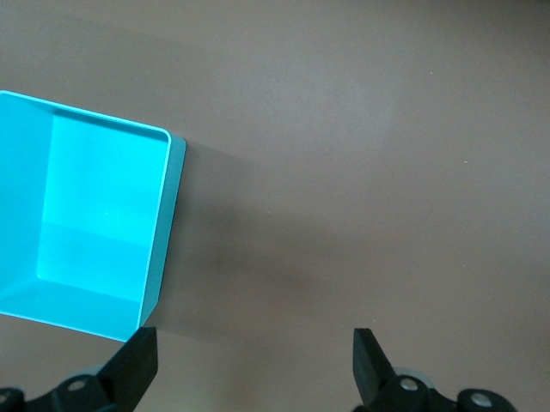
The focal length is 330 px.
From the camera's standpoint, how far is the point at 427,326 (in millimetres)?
586

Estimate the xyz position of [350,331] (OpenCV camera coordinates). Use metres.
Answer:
(0.129, 0.218, 0.592)

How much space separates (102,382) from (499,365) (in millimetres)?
704

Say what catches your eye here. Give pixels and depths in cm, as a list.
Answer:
- bin [85, 222]: 56.9 cm

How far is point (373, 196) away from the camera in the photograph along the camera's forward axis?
0.55 metres

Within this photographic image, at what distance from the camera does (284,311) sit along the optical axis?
0.59 meters

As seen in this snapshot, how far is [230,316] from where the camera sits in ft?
1.95

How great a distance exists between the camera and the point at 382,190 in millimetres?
548

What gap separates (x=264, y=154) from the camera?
54.4 cm

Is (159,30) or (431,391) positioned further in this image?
(159,30)

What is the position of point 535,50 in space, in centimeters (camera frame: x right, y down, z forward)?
(39.3, -24.3, 50.4)

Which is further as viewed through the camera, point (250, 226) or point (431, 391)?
point (250, 226)

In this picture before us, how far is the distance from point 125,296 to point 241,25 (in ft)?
1.63

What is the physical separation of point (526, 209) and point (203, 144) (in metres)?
0.54

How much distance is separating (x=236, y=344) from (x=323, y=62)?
50.5cm

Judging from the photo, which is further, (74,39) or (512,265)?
(512,265)

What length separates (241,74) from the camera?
523 millimetres

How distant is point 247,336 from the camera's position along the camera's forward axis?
0.60m
